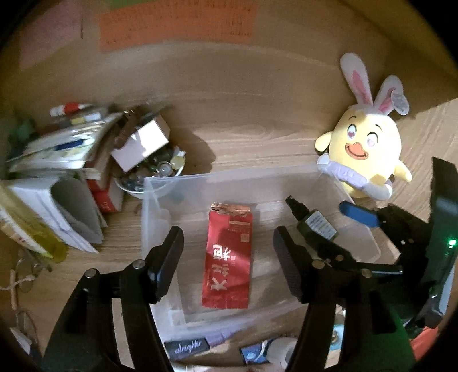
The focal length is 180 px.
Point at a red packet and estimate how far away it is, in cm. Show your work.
Position in the image: (227, 257)
Endpoints: (205, 254), (251, 259)
Size in pixels = √((251 - 205)² + (259 - 254)²) = 46 px
Real size ≈ 5.5 cm
Depth = focal length · real size / size in pixels = 180 · 5.5 / 46 = 21.5 cm
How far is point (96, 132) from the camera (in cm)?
13.5
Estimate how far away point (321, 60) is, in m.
0.21
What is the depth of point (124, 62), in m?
0.16
